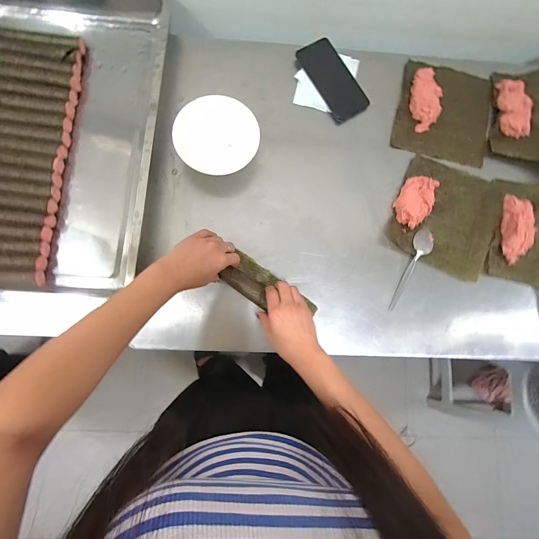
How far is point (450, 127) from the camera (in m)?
0.554
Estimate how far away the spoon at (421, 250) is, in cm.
52.1
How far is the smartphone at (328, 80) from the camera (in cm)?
56.7
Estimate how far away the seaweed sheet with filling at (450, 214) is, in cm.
53.3
